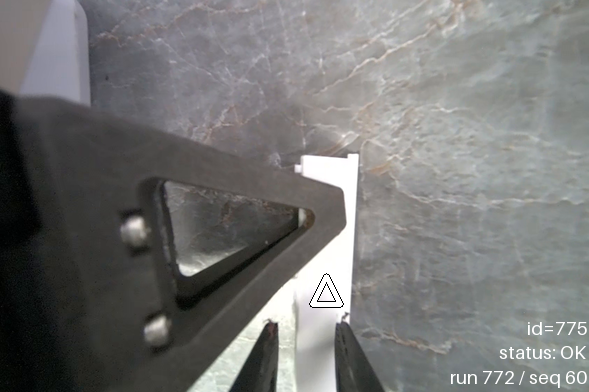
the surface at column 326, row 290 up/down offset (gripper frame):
1.8 cm up
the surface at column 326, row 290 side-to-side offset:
0.8 cm to the right
